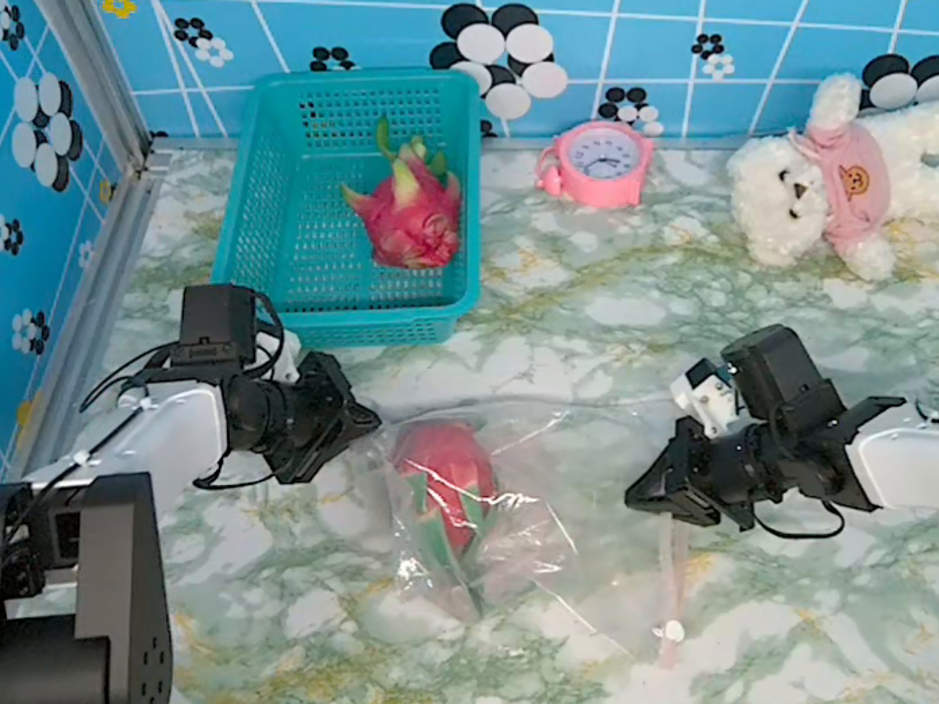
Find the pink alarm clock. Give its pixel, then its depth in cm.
(596, 162), 117.8 cm
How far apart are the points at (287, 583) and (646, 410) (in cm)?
37.2
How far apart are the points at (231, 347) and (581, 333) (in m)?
0.414
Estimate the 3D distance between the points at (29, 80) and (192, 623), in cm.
58.4
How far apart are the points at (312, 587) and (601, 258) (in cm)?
45.9
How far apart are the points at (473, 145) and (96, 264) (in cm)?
48.3
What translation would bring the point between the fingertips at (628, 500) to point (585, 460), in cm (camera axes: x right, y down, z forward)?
-3.7, -2.3, 5.9
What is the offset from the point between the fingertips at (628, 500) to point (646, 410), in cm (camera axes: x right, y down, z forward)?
2.4, -6.8, 8.3
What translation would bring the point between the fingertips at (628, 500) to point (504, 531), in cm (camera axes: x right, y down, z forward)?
-11.3, 2.9, 0.4
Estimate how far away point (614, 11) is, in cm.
113.7
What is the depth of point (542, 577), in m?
0.851
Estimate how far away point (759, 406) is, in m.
0.790
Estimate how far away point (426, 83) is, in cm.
116.5
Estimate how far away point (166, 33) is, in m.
1.142
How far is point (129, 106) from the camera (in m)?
1.210
